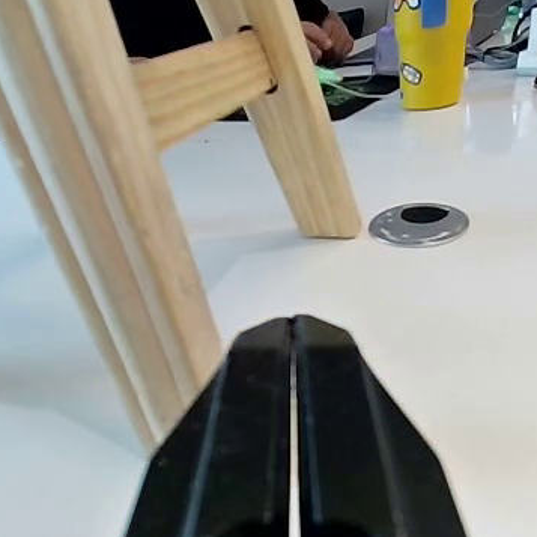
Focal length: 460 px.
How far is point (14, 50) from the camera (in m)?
0.102
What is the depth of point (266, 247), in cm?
29.2
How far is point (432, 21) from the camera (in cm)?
46.7
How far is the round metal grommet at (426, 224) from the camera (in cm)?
26.8
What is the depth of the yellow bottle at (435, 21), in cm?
47.2
